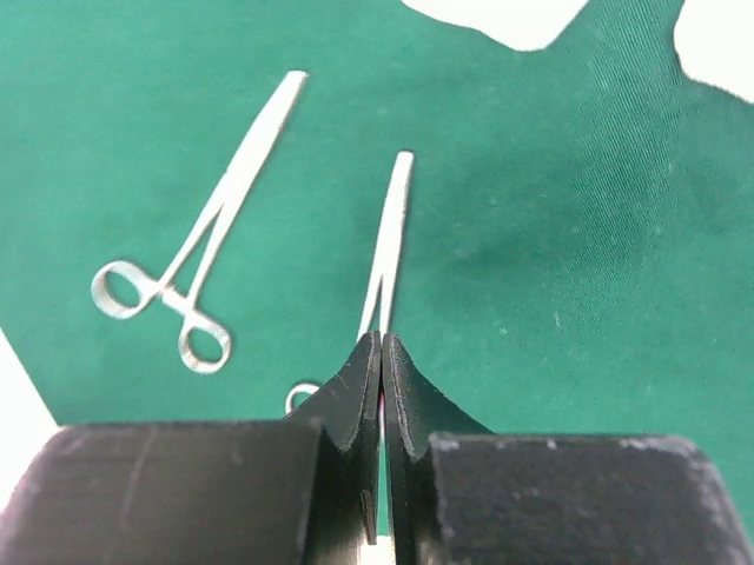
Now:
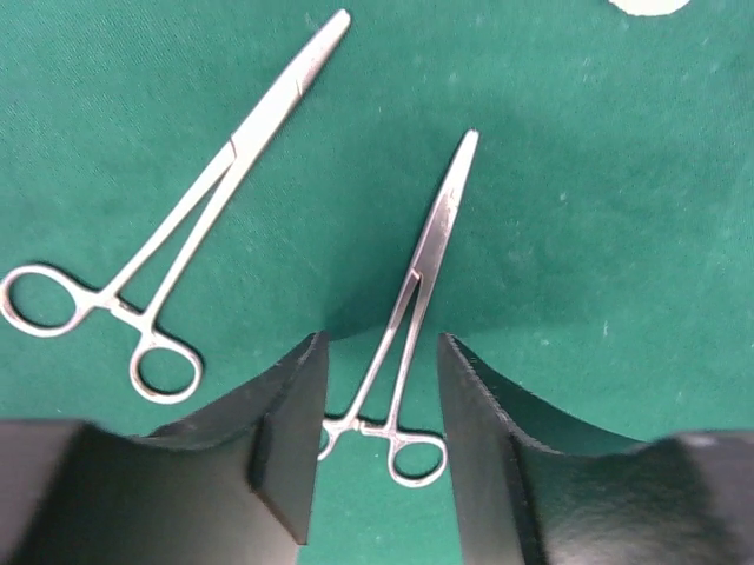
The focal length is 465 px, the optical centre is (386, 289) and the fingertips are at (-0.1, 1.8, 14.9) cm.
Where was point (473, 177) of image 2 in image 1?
[415, 188]
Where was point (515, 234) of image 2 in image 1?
[459, 234]
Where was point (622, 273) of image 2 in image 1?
[563, 268]
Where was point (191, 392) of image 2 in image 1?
[223, 363]
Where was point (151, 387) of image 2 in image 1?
[197, 356]
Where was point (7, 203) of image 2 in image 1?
[100, 218]
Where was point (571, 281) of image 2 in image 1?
[516, 275]
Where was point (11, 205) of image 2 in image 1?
[102, 219]
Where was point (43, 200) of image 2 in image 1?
[120, 216]
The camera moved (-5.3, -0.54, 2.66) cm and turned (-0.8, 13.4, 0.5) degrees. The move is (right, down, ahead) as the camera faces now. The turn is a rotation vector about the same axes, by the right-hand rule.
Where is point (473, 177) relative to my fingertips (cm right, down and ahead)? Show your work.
In image 1: (415, 188)
Lens distortion: small
Corrected for the turn = (415, 188) rotated by (0.8, -13.4, -0.5) degrees = (304, 180)
Shift in x = 304 - 473 = -169 px
Pixels from centre = 304 - 386 = -82 px
Depth = (focal length * move right - pixels from centre * move ahead) / shift = (465 * (-5.3) - (-82) * 2.66) / (-169) = (-2464.5 - (-218.12)) / (-169) = -2246.38 / (-169) = 13.3 cm
Right of the camera = (x - centre x) * depth / focal length = (473 - 386) * 13.3 / 465 = 2.5 cm
Down from the camera = (y - centre y) * depth / focal length = (177 - 289) * 13.3 / 465 = -3.2 cm
From the fingertips = (right, down, depth) - fingertips = (2.5, -3.2, 13.3) - (-0.1, 1.8, 14.9) = (2.6, -5.0, -1.6) cm
Would closing now pinch that exact spot? no
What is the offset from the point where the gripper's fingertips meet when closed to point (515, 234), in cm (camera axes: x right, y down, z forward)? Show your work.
In image 1: (459, 234)
Lens distortion: small
Corrected for the turn = (459, 234) rotated by (0.8, -13.4, -0.5) degrees = (349, 228)
Shift in x = 349 - 515 = -166 px
Pixels from centre = 349 - 386 = -37 px
Depth = (focal length * move right - pixels from centre * move ahead) / shift = (465 * (-5.3) - (-37) * 2.66) / (-166) = (-2464.5 - (-98.42)) / (-166) = -2366.08 / (-166) = 14.3 cm
Right of the camera = (x - centre x) * depth / focal length = (515 - 386) * 14.3 / 465 = 4.0 cm
Down from the camera = (y - centre y) * depth / focal length = (234 - 289) * 14.3 / 465 = -1.7 cm
From the fingertips = (right, down, depth) - fingertips = (4.0, -1.7, 14.3) - (-0.1, 1.8, 14.9) = (4.1, -3.5, -0.6) cm
Would closing now pinch that exact spot? no
